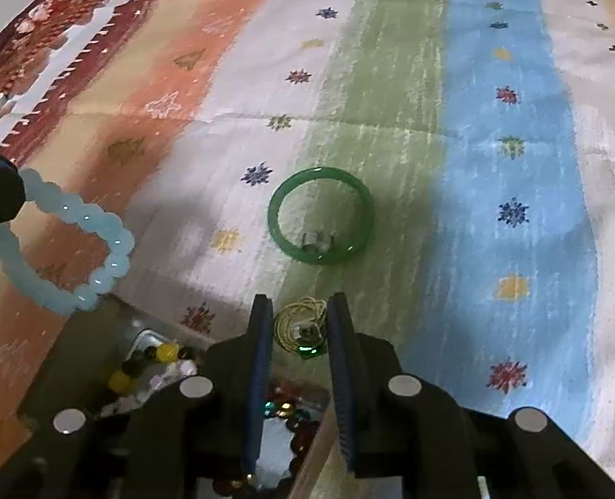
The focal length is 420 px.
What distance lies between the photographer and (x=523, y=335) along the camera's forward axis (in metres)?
0.216

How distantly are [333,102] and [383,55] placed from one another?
0.082 metres

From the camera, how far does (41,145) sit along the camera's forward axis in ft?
1.240

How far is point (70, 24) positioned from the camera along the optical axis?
524 mm

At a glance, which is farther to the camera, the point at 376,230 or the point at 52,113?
the point at 52,113

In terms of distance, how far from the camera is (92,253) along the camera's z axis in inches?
11.43

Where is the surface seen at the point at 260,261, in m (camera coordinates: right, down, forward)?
(-0.032, 0.008, 0.276)

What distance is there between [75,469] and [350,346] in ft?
0.222

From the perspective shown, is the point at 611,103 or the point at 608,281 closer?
the point at 608,281

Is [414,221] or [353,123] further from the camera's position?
[353,123]

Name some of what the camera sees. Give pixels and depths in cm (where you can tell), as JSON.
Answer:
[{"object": "small silver ring", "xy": [316, 241]}, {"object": "green stone", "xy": [300, 326], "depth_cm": 12.5}, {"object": "pale blue bead bracelet", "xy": [79, 245]}]

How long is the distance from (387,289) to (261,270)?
83 millimetres

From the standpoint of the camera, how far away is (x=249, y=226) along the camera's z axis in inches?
11.43

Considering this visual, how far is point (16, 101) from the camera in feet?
1.441

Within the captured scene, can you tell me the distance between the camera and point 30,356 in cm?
24.9

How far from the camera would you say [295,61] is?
374 millimetres

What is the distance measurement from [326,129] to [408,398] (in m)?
0.278

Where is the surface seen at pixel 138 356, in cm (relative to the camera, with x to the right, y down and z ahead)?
(-10.7, 7.0, 24.4)
